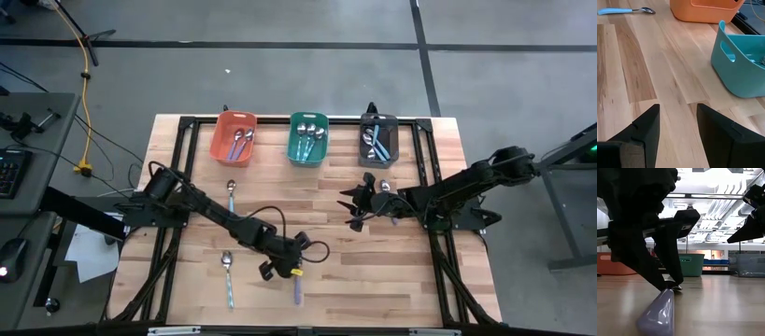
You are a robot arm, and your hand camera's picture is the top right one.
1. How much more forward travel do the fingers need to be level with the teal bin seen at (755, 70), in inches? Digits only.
4.3
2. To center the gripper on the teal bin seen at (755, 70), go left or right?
right
